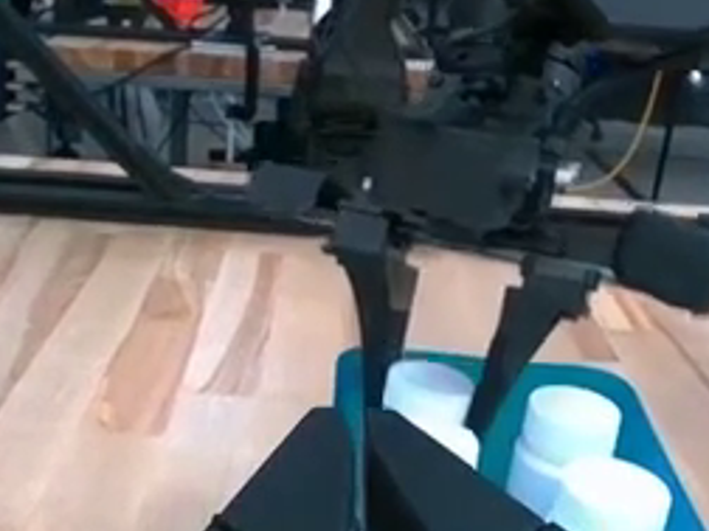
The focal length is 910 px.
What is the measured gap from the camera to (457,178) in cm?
31.0

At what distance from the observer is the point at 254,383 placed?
1.666 ft

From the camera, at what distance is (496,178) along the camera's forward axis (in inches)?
12.04

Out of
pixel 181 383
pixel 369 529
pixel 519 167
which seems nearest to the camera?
pixel 369 529

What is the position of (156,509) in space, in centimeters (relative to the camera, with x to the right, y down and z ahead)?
(-8.7, 10.7, 39.1)

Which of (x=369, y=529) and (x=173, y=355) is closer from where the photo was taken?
(x=369, y=529)

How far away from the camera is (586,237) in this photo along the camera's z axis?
350 mm

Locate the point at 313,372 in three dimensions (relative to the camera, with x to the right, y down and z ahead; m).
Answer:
(-0.025, 0.062, 0.530)

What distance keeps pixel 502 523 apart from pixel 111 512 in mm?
342

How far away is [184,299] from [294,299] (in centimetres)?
7.5

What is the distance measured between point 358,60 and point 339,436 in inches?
24.17

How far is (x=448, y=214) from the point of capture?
12.43 inches

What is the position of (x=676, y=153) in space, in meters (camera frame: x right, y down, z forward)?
(1.600, -0.559, 4.728)

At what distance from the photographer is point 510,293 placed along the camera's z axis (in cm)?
34.8

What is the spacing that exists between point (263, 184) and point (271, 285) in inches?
10.83

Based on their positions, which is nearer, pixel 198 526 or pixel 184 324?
pixel 198 526

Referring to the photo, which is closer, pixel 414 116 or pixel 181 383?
pixel 414 116

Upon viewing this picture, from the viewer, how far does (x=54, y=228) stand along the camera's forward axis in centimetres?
73.0

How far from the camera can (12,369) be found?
1.631 feet

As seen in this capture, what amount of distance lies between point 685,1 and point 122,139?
1.813 feet

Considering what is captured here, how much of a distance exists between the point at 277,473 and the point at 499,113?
0.254 meters

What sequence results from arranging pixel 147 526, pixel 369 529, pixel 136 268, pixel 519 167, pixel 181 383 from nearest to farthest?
pixel 369 529 < pixel 519 167 < pixel 147 526 < pixel 181 383 < pixel 136 268

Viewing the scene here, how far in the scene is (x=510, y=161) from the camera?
30.3 cm
